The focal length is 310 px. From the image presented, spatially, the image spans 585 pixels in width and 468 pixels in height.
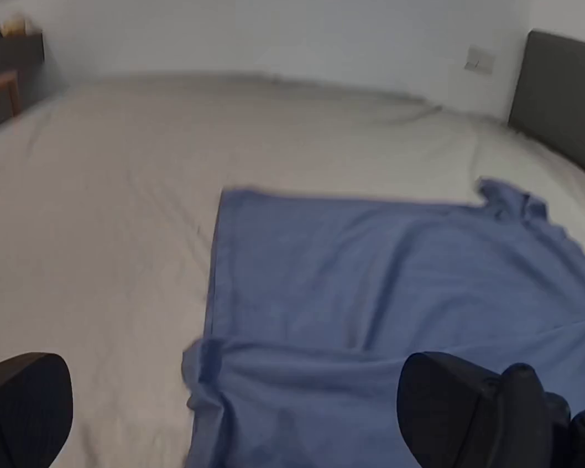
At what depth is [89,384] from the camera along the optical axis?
0.193 metres

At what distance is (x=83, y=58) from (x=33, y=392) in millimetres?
1459

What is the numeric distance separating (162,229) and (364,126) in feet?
2.048

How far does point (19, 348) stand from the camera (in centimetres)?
19.1

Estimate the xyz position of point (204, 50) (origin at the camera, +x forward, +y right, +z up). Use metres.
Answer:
(1.060, -0.327, 0.723)

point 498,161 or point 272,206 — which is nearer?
point 272,206

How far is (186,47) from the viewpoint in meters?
1.043

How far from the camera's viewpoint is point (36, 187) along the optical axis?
372 millimetres

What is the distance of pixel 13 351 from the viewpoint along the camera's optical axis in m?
0.186

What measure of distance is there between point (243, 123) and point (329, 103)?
0.382 metres

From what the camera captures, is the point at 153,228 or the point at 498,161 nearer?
the point at 153,228

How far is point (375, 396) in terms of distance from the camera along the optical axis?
227mm

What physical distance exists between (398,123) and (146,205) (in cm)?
76.7

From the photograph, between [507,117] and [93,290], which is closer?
[93,290]

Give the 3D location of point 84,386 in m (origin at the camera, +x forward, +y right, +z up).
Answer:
(0.189, -0.154, -0.125)

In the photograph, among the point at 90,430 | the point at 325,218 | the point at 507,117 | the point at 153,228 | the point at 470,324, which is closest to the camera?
the point at 90,430

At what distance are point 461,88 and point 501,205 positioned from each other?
1048 mm

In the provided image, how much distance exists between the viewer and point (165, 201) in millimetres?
400

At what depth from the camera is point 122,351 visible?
22.3 cm

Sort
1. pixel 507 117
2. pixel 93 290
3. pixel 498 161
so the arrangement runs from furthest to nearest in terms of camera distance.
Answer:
1. pixel 507 117
2. pixel 498 161
3. pixel 93 290

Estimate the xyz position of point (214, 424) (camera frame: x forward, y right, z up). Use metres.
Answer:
(0.196, -0.050, -0.138)

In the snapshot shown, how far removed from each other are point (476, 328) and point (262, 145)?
47.8 centimetres

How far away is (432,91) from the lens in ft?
4.129
